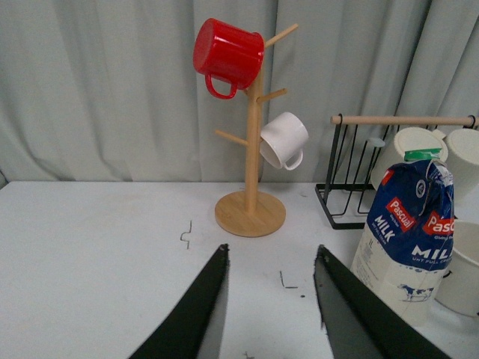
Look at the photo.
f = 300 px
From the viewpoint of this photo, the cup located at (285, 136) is 46.6 cm away.
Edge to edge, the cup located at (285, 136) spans 8.5 cm.
